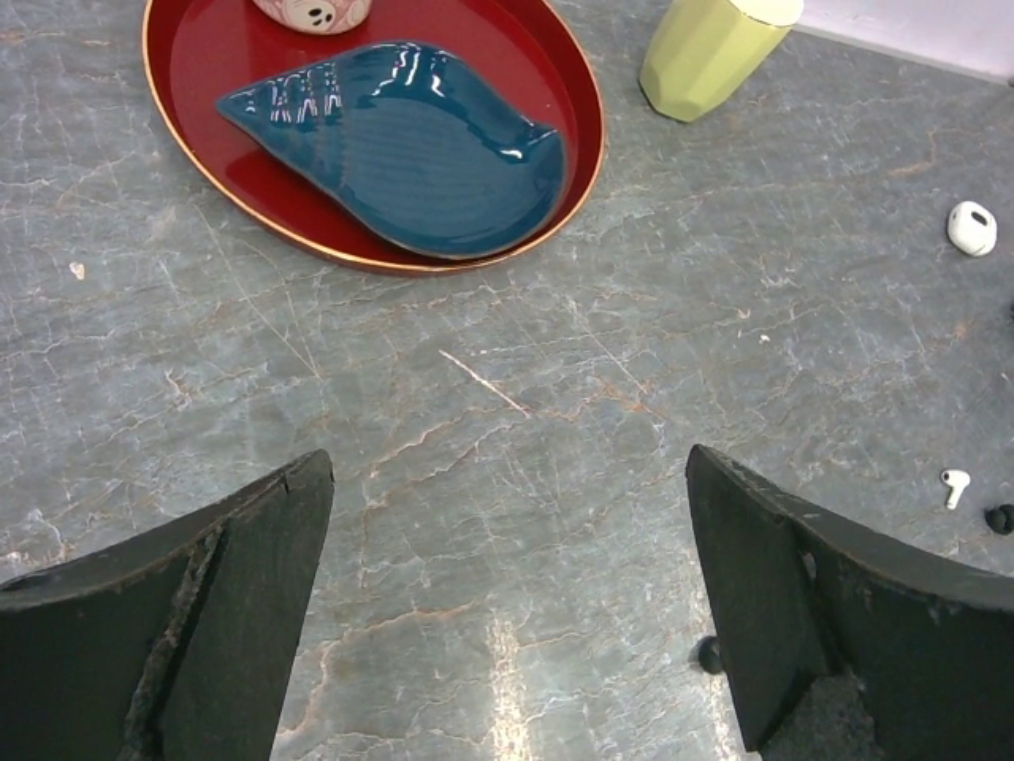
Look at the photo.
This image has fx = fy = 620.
Question: Any idea how wide the blue dish located at <388, 126> is (metres)?
Answer: 0.172

Question: Is the earbud located at <956, 479> or is the red tray located at <206, 46> the farther one from the camera?
Answer: earbud

Question: Distance between the earbud located at <956, 479> and the blue dish located at <388, 126> please
Use metres.
Answer: 0.503

